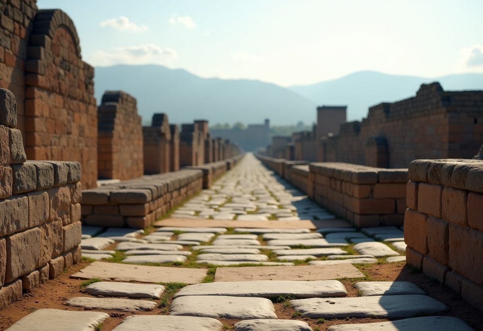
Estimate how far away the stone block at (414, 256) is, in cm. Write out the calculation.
Endpoints: (406, 246), (421, 269)
Actual span ≈ 26.9 cm
Span in the image = √((421 - 406)² + (269 - 246)²) = 27 px
Focal length ≈ 460 px
Depth = focal length · actual span / span in the image = 460 · 26.9 / 27 = 458.3 cm
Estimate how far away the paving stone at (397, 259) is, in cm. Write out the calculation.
Endpoints: (385, 260), (405, 258)
Actual span ≈ 23.0 cm
Span in the image = √((405 - 385)² + (260 - 258)²) = 20 px
Depth = focal length · actual span / span in the image = 460 · 23.0 / 20 = 529.0 cm
